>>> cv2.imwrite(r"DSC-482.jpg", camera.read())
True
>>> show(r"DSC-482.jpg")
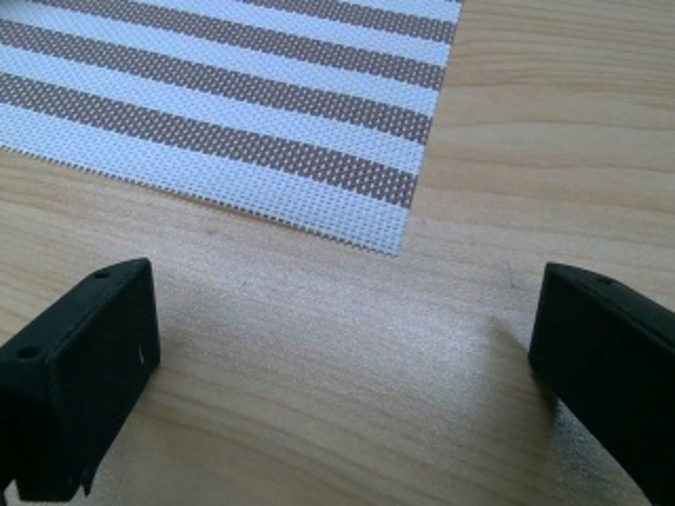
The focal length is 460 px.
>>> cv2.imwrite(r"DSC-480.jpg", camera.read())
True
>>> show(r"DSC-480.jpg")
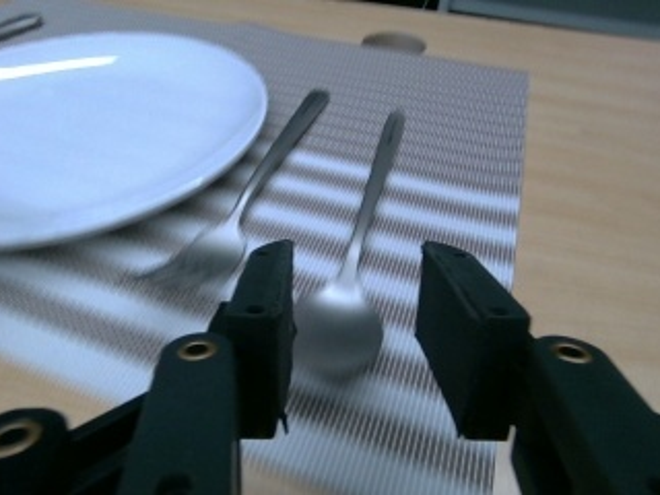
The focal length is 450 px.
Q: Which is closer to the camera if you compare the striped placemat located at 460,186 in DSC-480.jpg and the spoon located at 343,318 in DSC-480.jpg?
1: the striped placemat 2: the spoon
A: 2
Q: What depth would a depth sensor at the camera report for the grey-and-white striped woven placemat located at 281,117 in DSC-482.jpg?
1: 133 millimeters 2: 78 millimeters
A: 1
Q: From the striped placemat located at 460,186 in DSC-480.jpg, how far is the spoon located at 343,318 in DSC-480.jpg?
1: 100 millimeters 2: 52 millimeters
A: 1
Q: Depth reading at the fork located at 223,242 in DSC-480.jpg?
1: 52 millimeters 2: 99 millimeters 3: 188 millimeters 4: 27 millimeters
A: 3
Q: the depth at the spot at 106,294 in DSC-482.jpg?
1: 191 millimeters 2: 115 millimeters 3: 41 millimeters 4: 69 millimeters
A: 4
